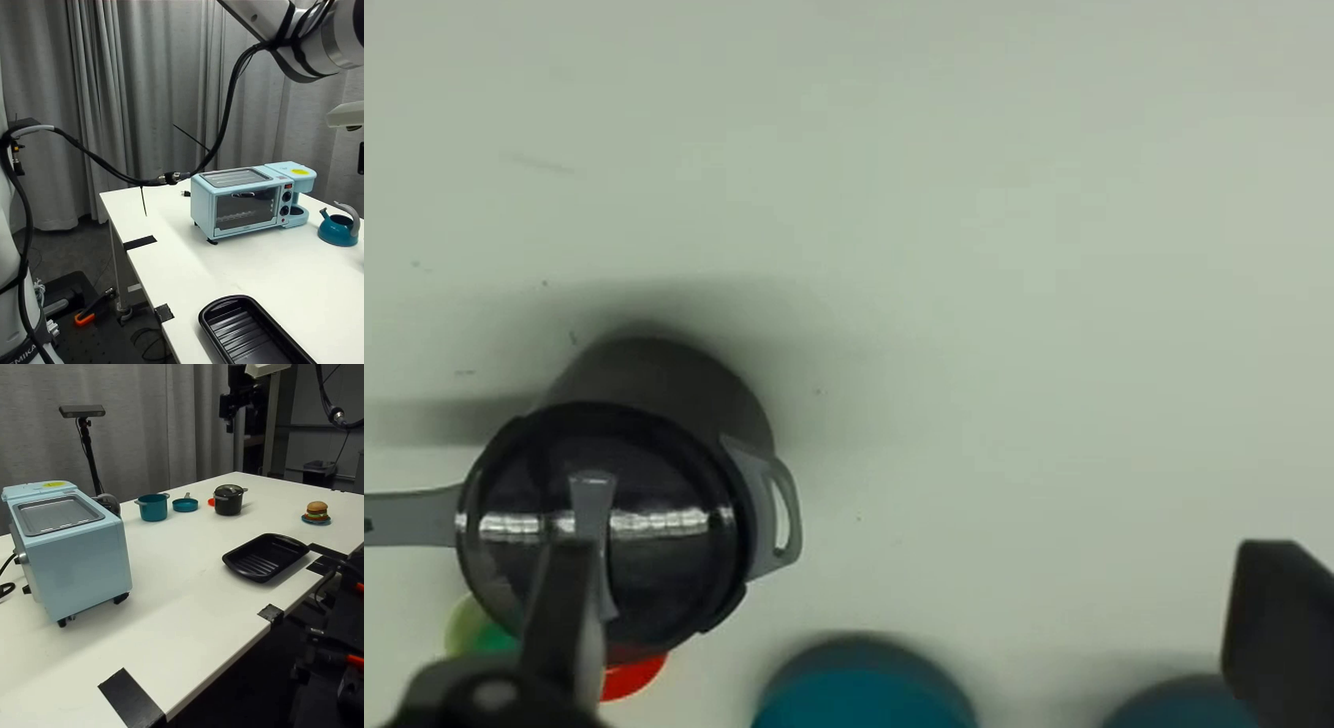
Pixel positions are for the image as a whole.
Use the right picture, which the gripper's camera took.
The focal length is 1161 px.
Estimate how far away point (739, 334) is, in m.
0.510
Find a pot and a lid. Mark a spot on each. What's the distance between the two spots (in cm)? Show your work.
Pot: at (651, 375), depth ≈ 46.8 cm
Lid: at (669, 576), depth ≈ 45.9 cm
Difference in the image plane ≈ 8.0 cm
Depth difference = 46.8 − 45.9 = 0.9 cm
Distance = √(difference in the image plane² + depth difference²) = √(8.0² + 0.9²) = 8.1 cm
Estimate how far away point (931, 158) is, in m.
0.463
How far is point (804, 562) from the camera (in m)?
0.553
